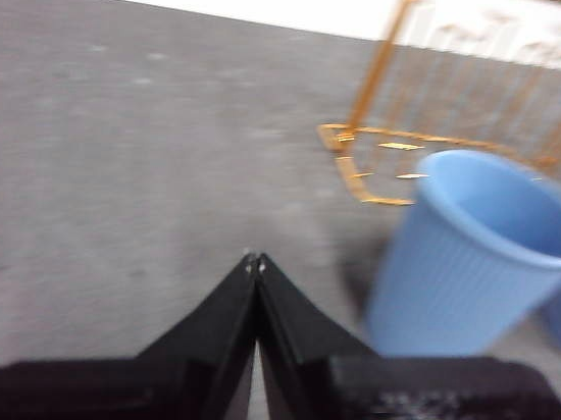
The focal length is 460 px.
Say how far the tool tip is from the blue cup near x=473, y=256. A rough figure will do. Tell me briefly.
=> Something like 115 millimetres.
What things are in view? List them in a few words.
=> Blue cup-like container, orange wire rack, black gripper, grey surface
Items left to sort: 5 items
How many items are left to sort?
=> There are 5 items left to sort.
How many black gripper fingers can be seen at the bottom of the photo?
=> There are two black gripper fingers.
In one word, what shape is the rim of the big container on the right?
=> Round
